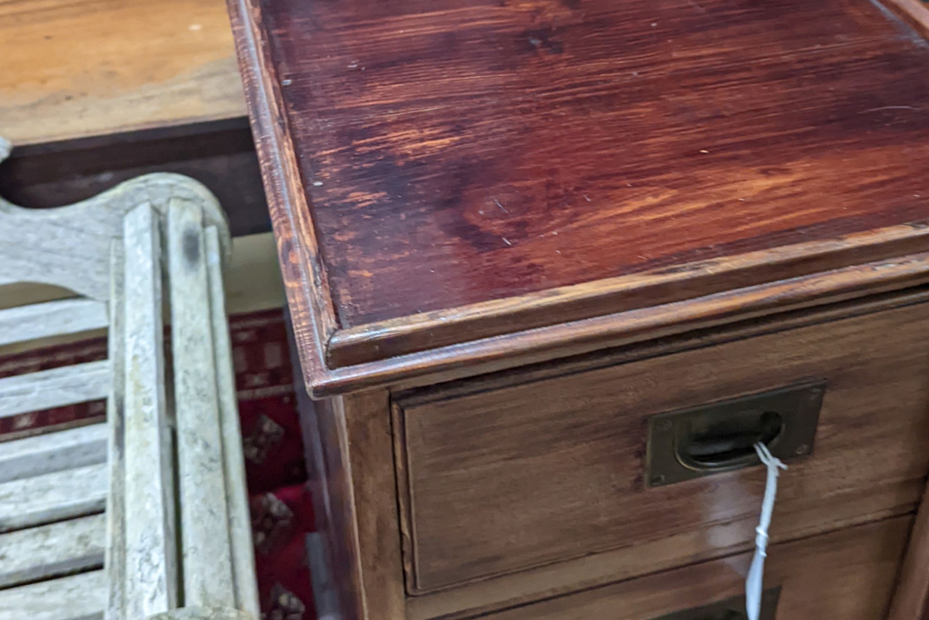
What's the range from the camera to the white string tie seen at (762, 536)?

That's 100 cm.

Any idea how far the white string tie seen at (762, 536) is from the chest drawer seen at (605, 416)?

Looks like 16 cm.

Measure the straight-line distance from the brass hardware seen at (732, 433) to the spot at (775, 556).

I get 13 cm.

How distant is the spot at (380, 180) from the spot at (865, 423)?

About 35 cm apart.

